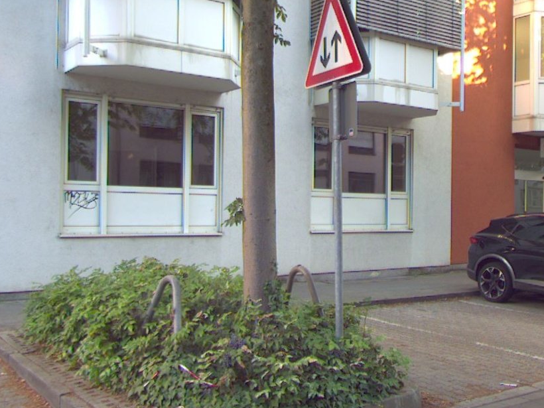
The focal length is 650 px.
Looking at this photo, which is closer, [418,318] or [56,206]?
[418,318]

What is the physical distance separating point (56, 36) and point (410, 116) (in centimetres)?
751

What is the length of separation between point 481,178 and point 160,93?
342 inches

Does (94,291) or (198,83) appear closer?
(94,291)

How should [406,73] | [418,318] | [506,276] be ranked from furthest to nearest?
[406,73] → [506,276] → [418,318]

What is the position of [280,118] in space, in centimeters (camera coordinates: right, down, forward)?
(17, -153, 1217)

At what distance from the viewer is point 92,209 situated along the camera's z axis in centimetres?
1033

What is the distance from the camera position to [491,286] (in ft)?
39.0

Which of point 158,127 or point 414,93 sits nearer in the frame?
point 414,93

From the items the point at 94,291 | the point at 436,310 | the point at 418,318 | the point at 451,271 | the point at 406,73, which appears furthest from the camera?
the point at 451,271

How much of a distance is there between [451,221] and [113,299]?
1140 cm

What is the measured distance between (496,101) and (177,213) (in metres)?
9.18

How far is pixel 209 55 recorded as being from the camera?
10027mm

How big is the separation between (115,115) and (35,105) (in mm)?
4802

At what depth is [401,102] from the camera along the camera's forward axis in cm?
1259

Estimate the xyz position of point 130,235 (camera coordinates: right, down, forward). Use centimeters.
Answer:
(-226, 48, 1060)

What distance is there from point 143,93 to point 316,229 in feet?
13.7

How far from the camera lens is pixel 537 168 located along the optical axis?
1787 cm

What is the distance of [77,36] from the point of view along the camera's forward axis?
8.86 m

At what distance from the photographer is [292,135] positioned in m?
12.3

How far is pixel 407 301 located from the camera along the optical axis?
10.5 metres

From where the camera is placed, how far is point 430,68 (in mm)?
12734

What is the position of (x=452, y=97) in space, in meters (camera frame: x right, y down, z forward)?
(4.25, -2.43, 15.22)
